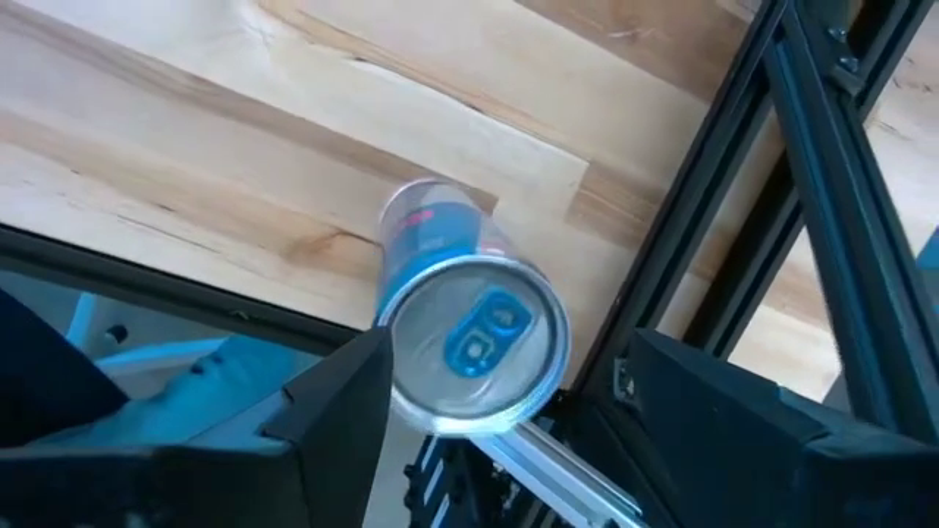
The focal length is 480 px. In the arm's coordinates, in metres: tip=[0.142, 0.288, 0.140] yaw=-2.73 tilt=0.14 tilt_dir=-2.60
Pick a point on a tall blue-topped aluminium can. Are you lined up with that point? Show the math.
Tall blue-topped aluminium can: at (471, 310)
Where the gripper would land: (507, 307)
Gap right in the image ≈ -0.010 m
Gap up in the image ≈ 0.000 m
Image right, in the arm's axes = (cos(yaw), sin(yaw)) = (cos(-2.73), sin(-2.73)) = (-0.916, -0.400)
Image up, in the arm's axes = (-sin(yaw), cos(yaw)) = (0.400, -0.916)
Move = gap right × image right + gap up × image up = -0.010 × (-0.916, -0.400) + 0.000 × (0.400, -0.916) = (0.009, 0.004) m
Target = tip + move = (0.142, 0.288) + (0.009, 0.004) = (0.151, 0.292) m
Distance to move = √(0.009² + 0.004²) = 0.010 m
Lined up (within 0.02 m)? 0.010 < 0.02, so yes
